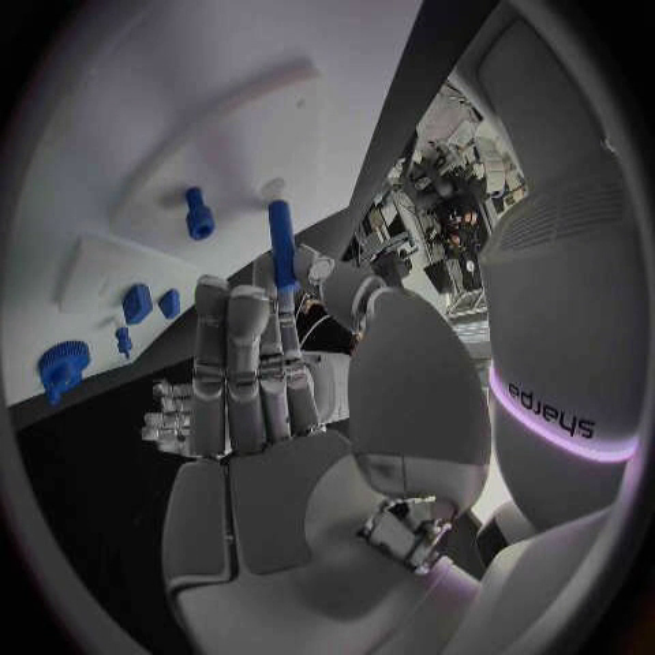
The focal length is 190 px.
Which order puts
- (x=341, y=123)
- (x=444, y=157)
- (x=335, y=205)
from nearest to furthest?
(x=341, y=123) → (x=335, y=205) → (x=444, y=157)

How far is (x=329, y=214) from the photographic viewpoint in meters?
0.211

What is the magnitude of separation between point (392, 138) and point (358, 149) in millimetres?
43

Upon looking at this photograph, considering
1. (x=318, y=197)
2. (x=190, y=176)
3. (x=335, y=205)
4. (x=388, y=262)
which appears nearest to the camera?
(x=190, y=176)

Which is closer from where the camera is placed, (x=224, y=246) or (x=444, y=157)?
(x=224, y=246)

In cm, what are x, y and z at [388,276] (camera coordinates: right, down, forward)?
(51.9, -31.9, 138.4)

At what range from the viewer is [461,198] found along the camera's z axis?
1912 mm

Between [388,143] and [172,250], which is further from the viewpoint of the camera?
[388,143]

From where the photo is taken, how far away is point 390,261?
4.664 feet

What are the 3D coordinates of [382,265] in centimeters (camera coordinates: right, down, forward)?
(48.8, -39.8, 142.0)

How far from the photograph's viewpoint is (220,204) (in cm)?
9.2

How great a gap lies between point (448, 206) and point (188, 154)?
3027 mm

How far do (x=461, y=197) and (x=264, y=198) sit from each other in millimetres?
3024

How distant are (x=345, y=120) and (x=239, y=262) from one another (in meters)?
0.157

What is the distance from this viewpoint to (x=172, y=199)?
0.211 feet

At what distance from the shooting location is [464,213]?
1.948 metres

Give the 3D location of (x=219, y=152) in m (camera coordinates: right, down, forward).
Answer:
(-0.047, -0.063, 0.061)

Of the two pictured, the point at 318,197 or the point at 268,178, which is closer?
the point at 268,178

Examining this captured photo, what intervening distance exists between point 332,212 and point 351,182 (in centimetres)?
4.9

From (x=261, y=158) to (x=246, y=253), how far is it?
0.111 metres

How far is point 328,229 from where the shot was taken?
0.269 m

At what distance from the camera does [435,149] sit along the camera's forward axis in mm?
1758

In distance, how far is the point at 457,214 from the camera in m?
2.009
